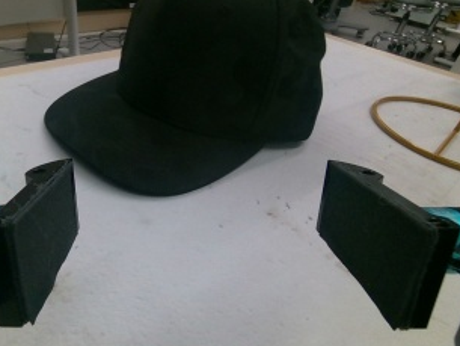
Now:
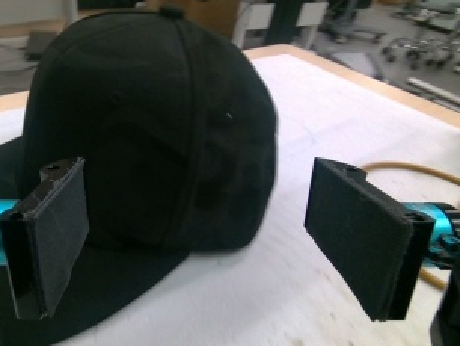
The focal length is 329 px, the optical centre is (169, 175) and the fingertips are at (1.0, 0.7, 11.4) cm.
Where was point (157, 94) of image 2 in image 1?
[253, 9]
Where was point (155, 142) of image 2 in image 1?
[252, 44]
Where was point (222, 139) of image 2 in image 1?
[295, 46]
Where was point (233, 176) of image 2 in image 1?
[301, 74]
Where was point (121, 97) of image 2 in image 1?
[229, 8]
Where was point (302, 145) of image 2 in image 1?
[326, 87]
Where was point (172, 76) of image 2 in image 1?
out of view
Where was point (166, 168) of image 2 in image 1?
[259, 64]
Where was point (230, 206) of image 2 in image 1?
[298, 100]
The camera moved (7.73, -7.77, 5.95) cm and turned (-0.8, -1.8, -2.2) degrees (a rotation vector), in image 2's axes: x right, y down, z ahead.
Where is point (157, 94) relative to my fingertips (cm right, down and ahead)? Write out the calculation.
Match in image 1: (253, 9)
Lens distortion: small
Corrected for the turn = (253, 9) rotated by (0.8, 1.8, 2.2) degrees = (271, 5)
Parallax in x = 271 - 157 = 114 px
Pixels from centre = 271 - 169 = 102 px
Depth = (focal length * move right - pixels from centre * move ahead) / parallax = (329 * 7.73 - 102 * 5.95) / 114 = (2543.17 - 606.9) / 114 = 1936.27 / 114 = 17.0 cm
Right of the camera = (x - centre x) * depth / focal length = (157 - 169) * 17.0 / 329 = -0.6 cm
Down from the camera = (y - centre y) * depth / focal length = (94 - 175) * 17.0 / 329 = -4.2 cm
From the fingertips = (right, down, depth) - fingertips = (-0.6, -4.2, 17.0) - (1.0, 0.7, 11.4) = (-1.6, -4.9, 5.6) cm
Would closing now pinch that exact spot? no
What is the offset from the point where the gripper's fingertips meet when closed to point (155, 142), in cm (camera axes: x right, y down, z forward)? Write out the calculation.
Match in image 1: (252, 44)
Lens distortion: small
Corrected for the turn = (252, 44) rotated by (0.8, 1.8, 2.2) degrees = (269, 41)
Parallax in x = 269 - 155 = 114 px
Pixels from centre = 269 - 169 = 100 px
Depth = (focal length * move right - pixels from centre * move ahead) / parallax = (329 * 7.73 - 100 * 5.95) / 114 = (2543.17 - 595) / 114 = 1948.17 / 114 = 17.1 cm
Right of the camera = (x - centre x) * depth / focal length = (155 - 169) * 17.1 / 329 = -0.7 cm
Down from the camera = (y - centre y) * depth / focal length = (142 - 175) * 17.1 / 329 = -1.7 cm
From the fingertips = (right, down, depth) - fingertips = (-0.7, -1.7, 17.1) - (1.0, 0.7, 11.4) = (-1.7, -2.4, 5.7) cm
Would closing now pinch that exact spot? no
